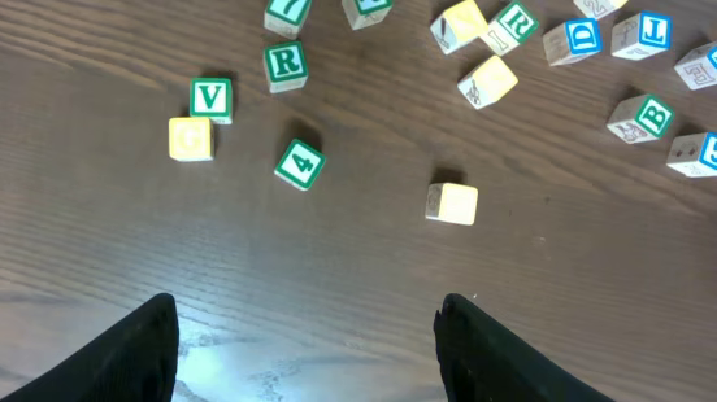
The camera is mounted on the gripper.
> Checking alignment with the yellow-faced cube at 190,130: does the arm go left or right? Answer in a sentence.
To line up with the yellow-faced cube at 190,130, the gripper must shift left.
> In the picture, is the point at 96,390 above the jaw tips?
No.
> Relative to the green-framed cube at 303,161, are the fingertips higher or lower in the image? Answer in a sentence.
In the image, the fingertips appear lower than the green-framed cube at 303,161.
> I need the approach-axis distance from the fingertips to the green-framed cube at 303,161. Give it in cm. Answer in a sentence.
The axial distance from the jaws to the green-framed cube at 303,161 is 23 cm.
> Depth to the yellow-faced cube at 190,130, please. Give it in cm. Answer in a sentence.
Measured from the camera, the yellow-faced cube at 190,130 is 32 cm away.
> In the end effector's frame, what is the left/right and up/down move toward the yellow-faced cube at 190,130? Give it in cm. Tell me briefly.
Move 9 cm left and 4 cm down.
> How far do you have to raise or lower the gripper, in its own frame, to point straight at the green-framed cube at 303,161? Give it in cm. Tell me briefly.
You'd move 7 cm down.
